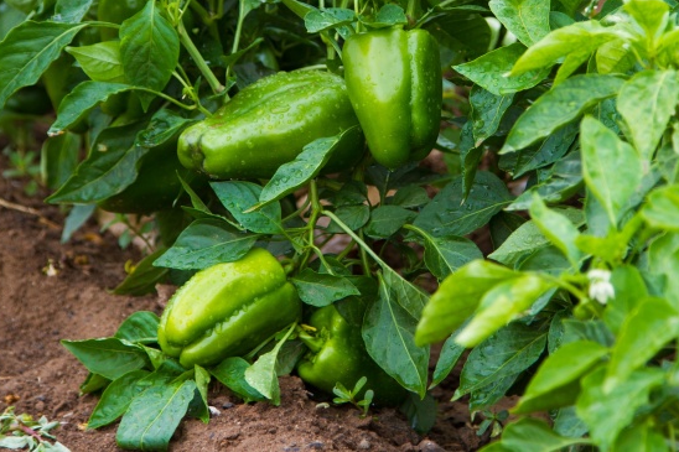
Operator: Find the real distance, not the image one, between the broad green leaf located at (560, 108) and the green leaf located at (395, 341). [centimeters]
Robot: My estimate is 24 cm.
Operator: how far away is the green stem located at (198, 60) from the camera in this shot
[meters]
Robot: About 1.10 m from the camera.
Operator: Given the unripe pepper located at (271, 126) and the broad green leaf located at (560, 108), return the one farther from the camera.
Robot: The unripe pepper, it's more distant.
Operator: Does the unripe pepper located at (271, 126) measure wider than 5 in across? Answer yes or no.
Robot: no
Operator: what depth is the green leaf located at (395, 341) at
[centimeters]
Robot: Looks like 102 cm.
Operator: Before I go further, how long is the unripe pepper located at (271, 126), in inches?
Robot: Estimated 5 in.
